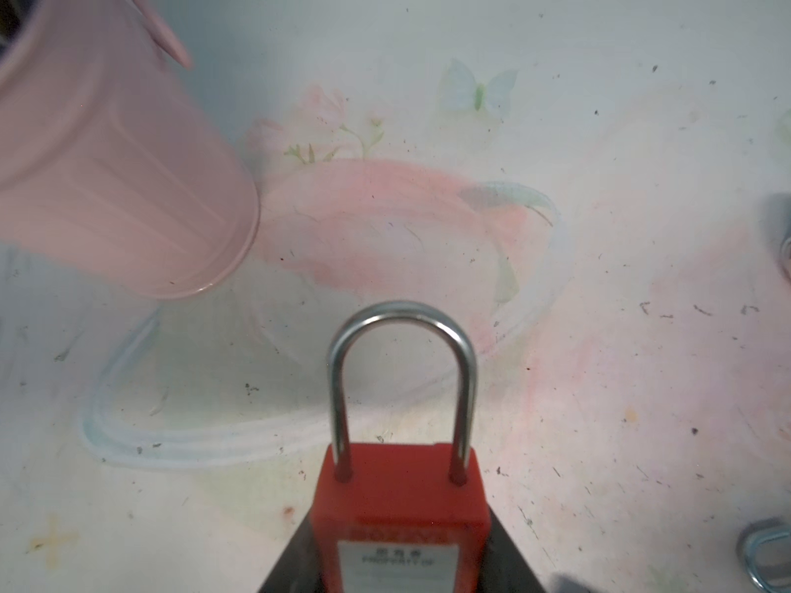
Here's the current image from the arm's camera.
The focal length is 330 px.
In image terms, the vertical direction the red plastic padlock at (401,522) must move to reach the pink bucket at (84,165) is up.
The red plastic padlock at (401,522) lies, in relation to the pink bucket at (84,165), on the right side of it in the image.
